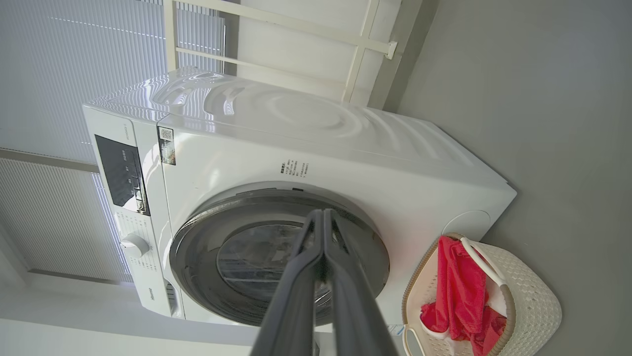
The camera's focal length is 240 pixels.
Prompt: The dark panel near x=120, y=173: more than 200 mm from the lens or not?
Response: yes

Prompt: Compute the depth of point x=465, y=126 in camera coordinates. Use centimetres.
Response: 66 cm

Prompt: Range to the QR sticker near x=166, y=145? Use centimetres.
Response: 40 cm

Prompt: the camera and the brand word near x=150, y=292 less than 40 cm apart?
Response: no

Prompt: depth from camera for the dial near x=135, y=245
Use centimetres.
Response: 52 cm

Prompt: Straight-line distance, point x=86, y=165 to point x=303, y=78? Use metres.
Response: 1.37 m

